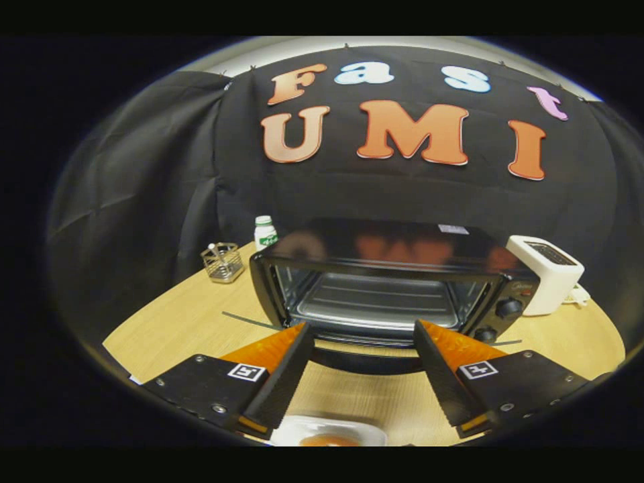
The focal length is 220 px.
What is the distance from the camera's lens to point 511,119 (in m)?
0.38

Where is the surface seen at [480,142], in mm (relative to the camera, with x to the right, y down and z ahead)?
(453, -357, 467)

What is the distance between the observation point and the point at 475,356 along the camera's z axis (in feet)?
0.24

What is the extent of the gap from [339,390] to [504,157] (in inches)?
31.18

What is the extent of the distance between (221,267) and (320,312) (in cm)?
35.5

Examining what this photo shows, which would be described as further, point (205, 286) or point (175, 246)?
point (175, 246)

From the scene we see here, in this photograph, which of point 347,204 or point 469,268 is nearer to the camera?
point 469,268

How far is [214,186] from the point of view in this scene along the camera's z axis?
91.2 cm

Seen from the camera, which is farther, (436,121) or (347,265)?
(436,121)

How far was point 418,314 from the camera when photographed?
301mm

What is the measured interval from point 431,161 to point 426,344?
629mm

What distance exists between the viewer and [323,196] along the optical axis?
0.74 meters

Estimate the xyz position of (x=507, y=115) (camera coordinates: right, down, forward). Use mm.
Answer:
(540, -480, 379)

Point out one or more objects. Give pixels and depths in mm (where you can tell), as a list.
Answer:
- small wire basket [223,261]
- white slot toaster [549,275]: 248 mm
- black toaster oven [392,282]
- wooden table [184,322]: 391 mm
- white plate [304,429]
- wire rack [375,302]

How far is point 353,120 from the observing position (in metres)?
0.59

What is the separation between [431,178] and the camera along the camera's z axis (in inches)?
22.94

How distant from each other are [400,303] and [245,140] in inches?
33.22

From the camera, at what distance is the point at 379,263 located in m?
0.24
